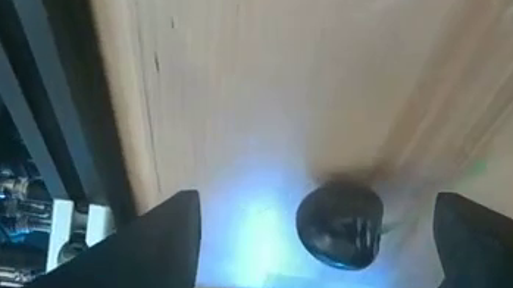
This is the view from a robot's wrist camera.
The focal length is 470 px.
Q1. How far is the dark berry displaced vertically from the end effector's aim, in the end effector frame in mm?
A1. 9 mm down

Q2. What's the remaining forward stroke to the dark berry in mm?
A2. About 12 mm

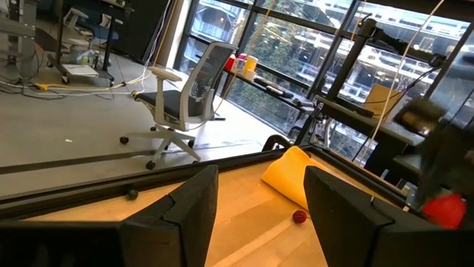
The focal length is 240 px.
Q3. What's the remaining forward stroke to the folded orange cloth located at (292, 174) in mm?
A3. About 340 mm

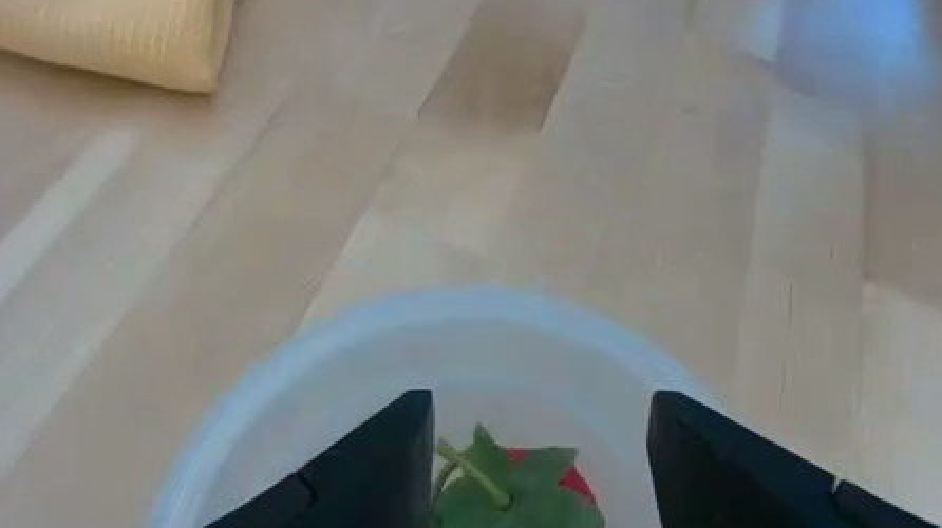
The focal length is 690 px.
Q4. What's the remaining forward stroke to the green leaf located at (505, 522) in mm?
A4. About 14 mm

